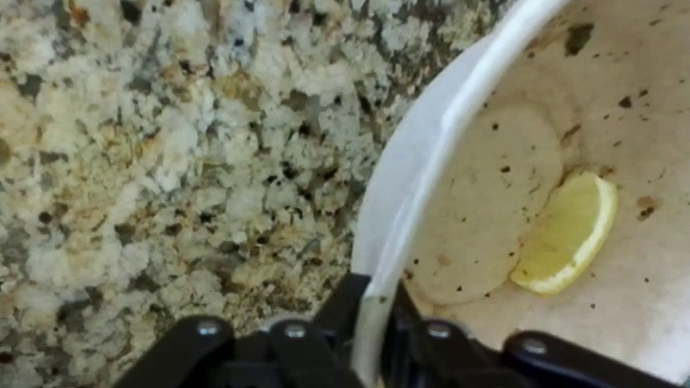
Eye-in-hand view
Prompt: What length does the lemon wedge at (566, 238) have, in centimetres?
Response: 5.4 cm

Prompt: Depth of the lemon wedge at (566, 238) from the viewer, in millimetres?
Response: 243 mm

